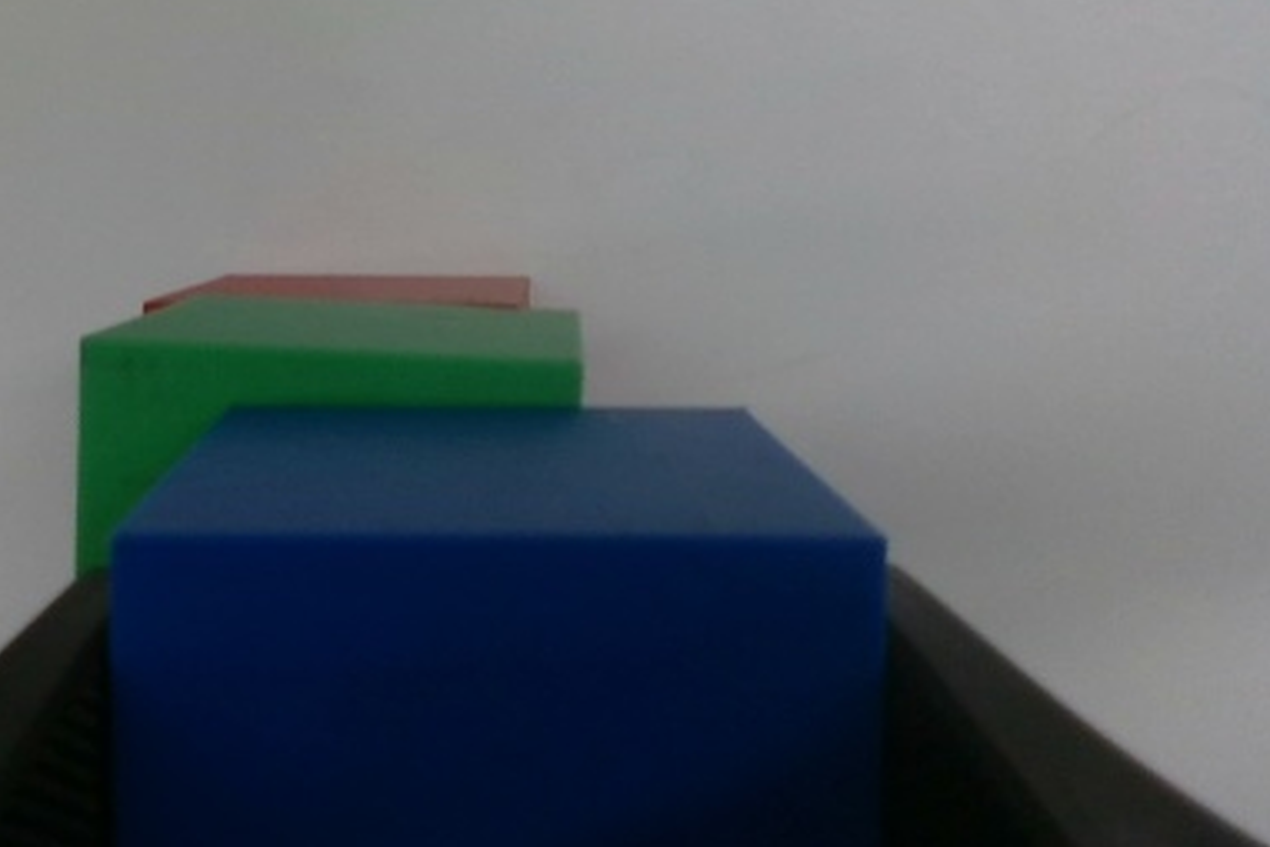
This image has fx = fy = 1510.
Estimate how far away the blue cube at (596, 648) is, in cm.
10.8
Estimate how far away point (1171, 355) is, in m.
0.242
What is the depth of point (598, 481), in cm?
12.4
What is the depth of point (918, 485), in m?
0.244
